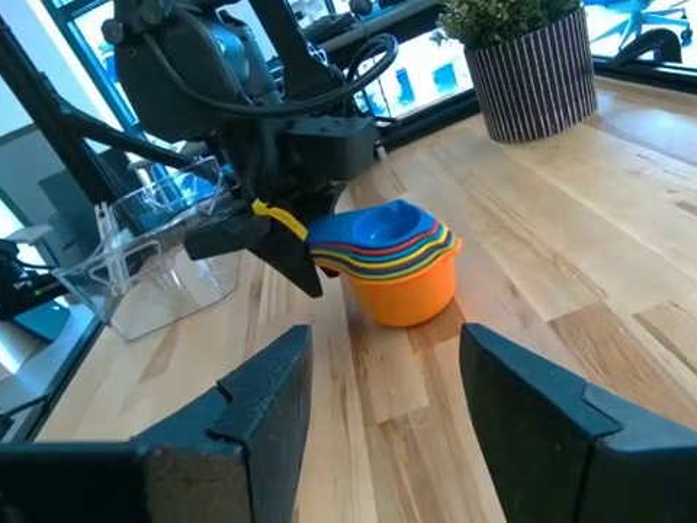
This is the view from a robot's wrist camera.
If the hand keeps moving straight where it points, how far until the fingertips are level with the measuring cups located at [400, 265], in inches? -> Around 8.3 inches forward.
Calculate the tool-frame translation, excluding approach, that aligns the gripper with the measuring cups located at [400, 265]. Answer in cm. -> It's 2.5 centimetres to the right and 6.0 centimetres down in the gripper's frame.
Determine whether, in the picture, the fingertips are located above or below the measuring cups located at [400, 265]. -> The fingertips appear below the measuring cups located at [400, 265] in the picture.
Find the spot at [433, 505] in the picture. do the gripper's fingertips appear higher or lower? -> In the picture, the gripper's fingertips appear higher than the spot at [433, 505].
